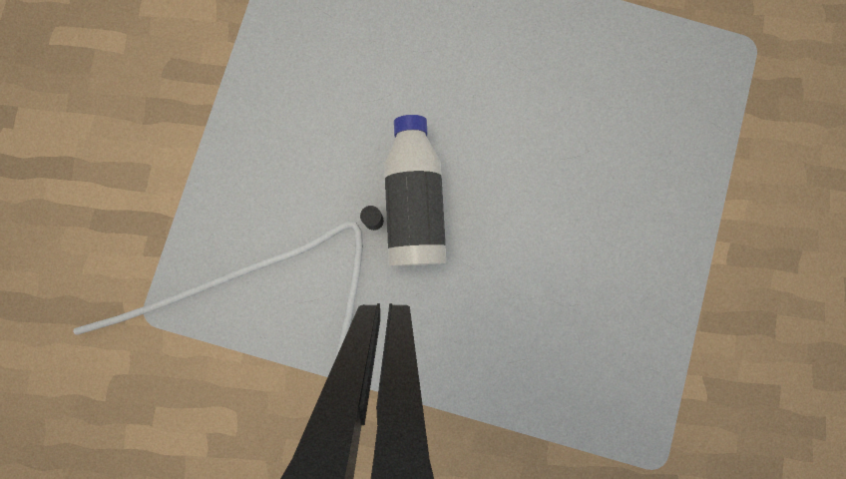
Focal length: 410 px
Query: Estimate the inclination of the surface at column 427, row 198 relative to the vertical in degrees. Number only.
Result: 64
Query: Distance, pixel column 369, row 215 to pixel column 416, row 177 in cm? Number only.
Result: 5.3
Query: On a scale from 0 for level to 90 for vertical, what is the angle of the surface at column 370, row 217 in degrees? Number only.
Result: 0
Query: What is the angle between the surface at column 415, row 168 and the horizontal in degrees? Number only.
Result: 5
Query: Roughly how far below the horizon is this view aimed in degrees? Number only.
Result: 85
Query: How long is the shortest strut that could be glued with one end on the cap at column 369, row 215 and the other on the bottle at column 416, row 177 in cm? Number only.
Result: 0.4
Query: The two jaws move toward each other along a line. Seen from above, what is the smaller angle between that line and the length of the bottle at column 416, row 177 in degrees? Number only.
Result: 87
